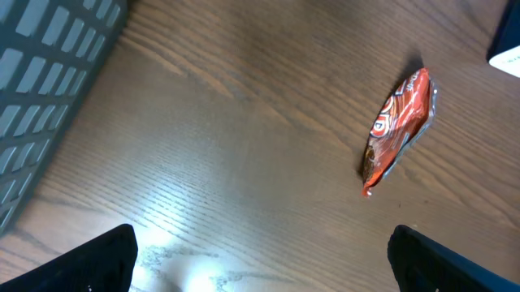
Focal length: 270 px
Q: How much should the end effector move right or left, up or down, and forward or back to get to the grey basket at pixel (58,32)?
A: 140 mm to the left, 63 mm up, 126 mm forward
